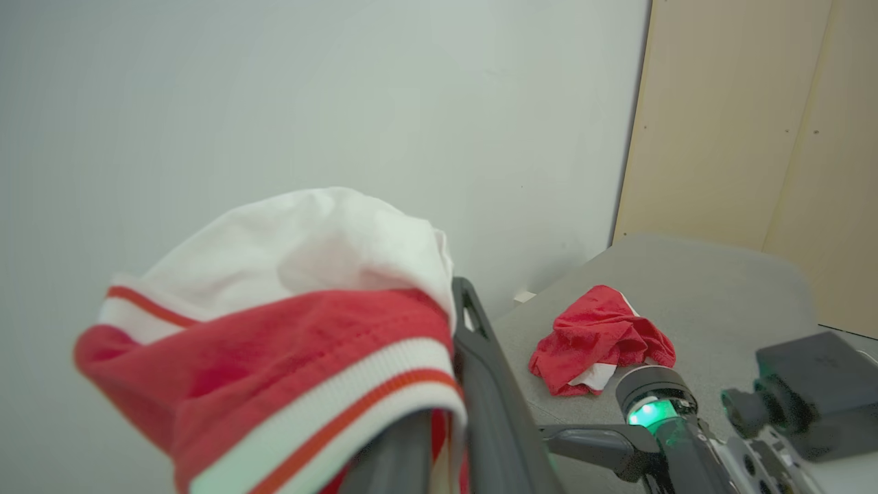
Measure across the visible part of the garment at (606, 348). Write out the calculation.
Actual size ≈ 17.4 cm
Endpoints: (557, 395), (641, 317)
Size in the image = √((641 - 557)² + (395 - 317)²) = 115 px
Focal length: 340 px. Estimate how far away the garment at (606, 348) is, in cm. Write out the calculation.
Depth = focal length × actual size / size in the image = 340 × 17.4 / 115 = 51.4 cm
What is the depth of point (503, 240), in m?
1.011
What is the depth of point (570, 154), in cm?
116.7
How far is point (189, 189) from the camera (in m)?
0.450
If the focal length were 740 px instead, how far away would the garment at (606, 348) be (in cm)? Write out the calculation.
Depth = focal length × actual size / size in the image = 740 × 17.4 / 115 = 112.0 cm
